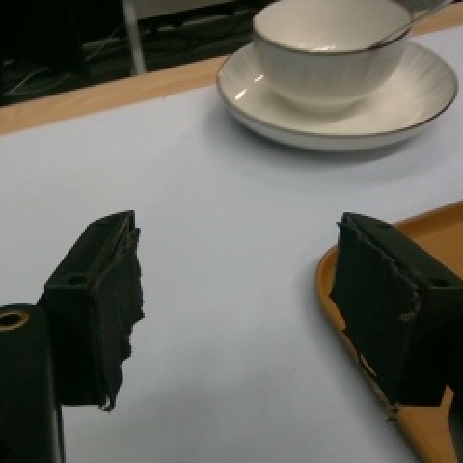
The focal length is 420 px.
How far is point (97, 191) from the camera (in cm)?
30.6
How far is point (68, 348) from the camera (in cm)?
7.5
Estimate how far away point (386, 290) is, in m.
0.082
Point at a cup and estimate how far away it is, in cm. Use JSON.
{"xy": [325, 70], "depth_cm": 28.0}
